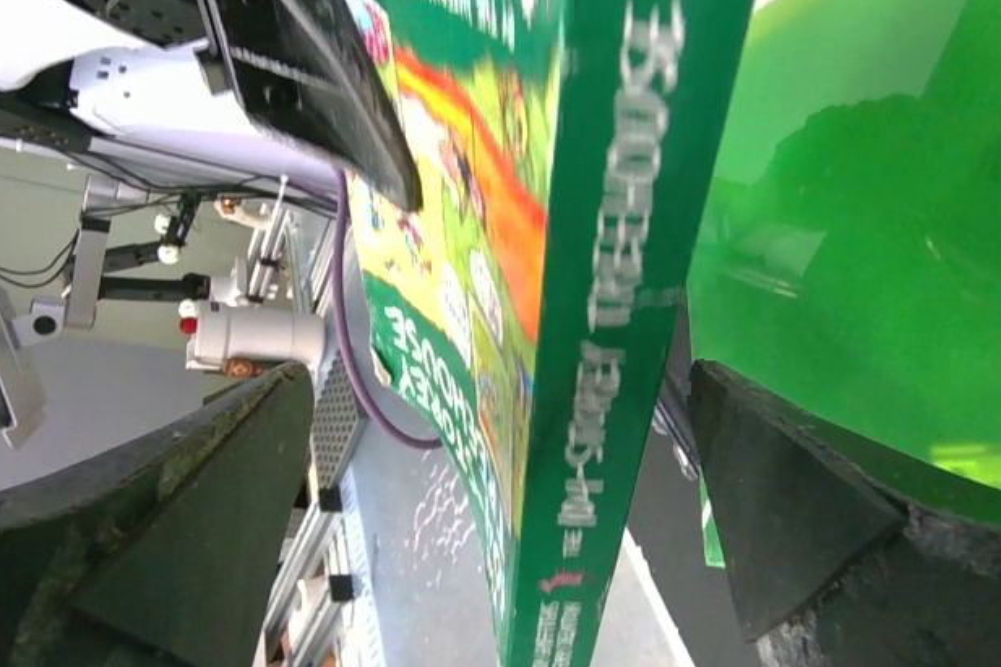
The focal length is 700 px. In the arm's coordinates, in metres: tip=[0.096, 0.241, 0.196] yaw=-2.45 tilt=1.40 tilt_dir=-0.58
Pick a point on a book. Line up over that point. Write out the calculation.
Book: pixel (550, 28)
Where the gripper would land: (499, 374)
Error right in the image ~ 0.074 m
Error up in the image ~ 0.022 m
Image right, in the arm's axes = (cos(yaw), sin(yaw)) = (cos(-2.45), sin(-2.45)) = (-0.770, -0.638)
Image up, in the arm's axes = (-sin(yaw), cos(yaw)) = (0.638, -0.770)
Move = error right * image right + error up * image up = 0.074 * (-0.770, -0.638) + 0.022 * (0.638, -0.770) = (-0.043, -0.064) m
Target = tip + move = (0.096, 0.241) + (-0.043, -0.064) = (0.053, 0.177) m
Length of the move = sqrt((-0.043)**2 + (-0.064)**2) = 0.077 m
Lined up to begin with (within 0.02 m)? 0.077 >= 0.02, so no
